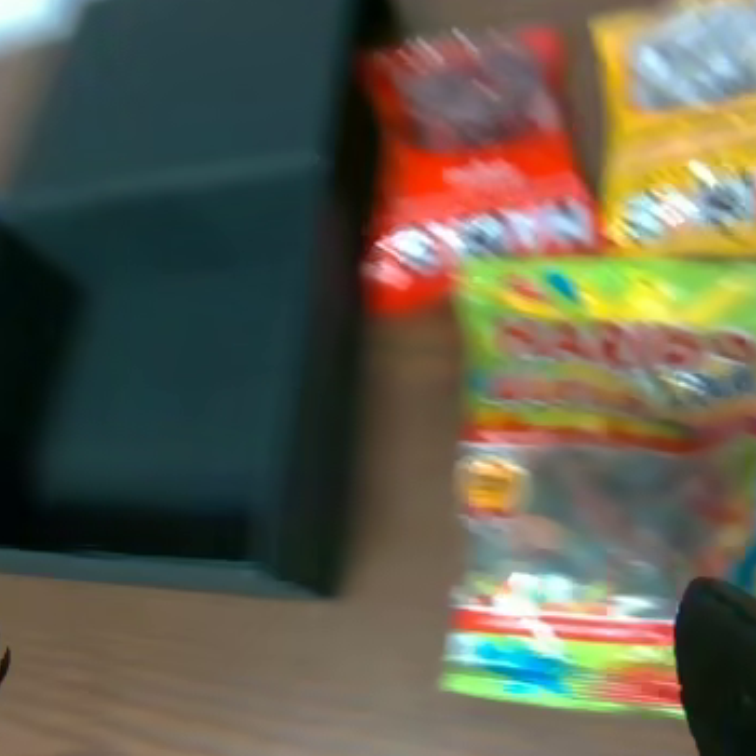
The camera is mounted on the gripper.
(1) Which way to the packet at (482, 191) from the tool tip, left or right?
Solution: The answer is right.
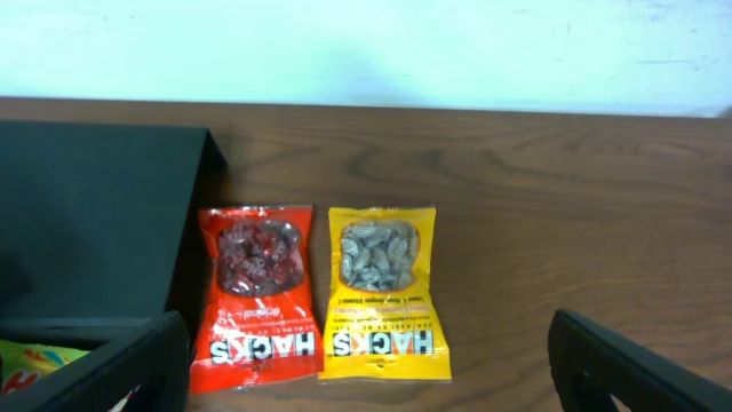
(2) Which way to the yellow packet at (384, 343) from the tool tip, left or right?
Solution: The answer is right.
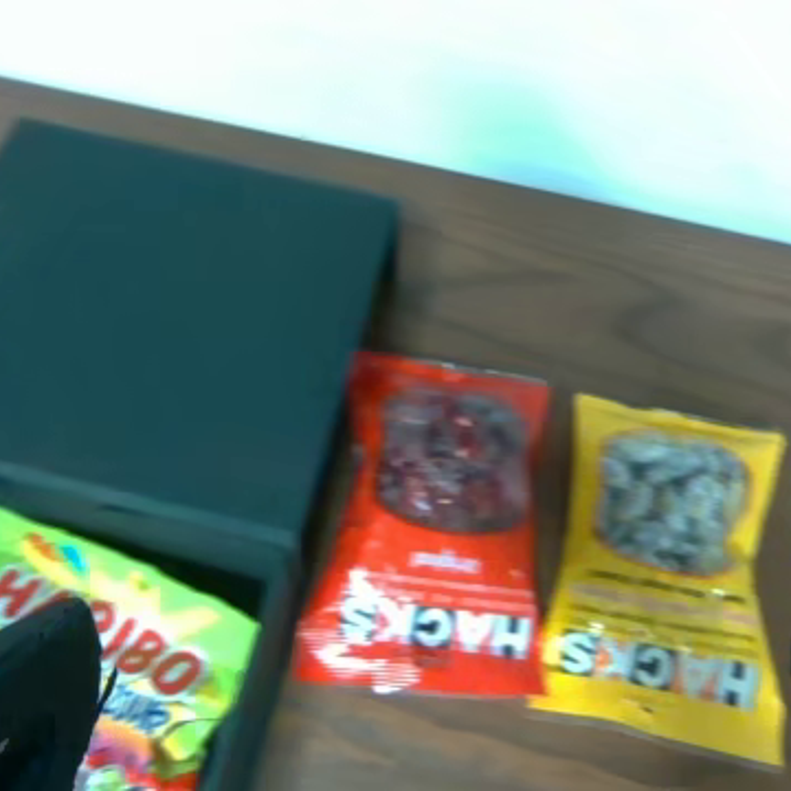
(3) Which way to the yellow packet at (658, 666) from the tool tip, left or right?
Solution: The answer is right.
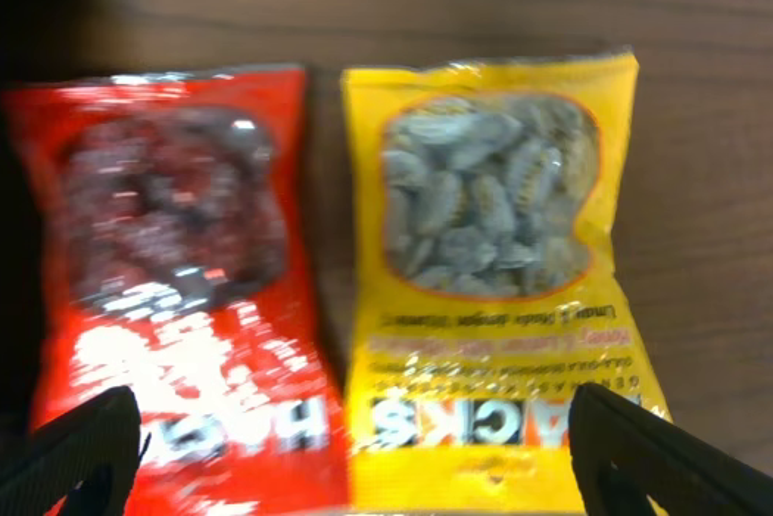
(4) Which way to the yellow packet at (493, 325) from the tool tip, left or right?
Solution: The answer is right.
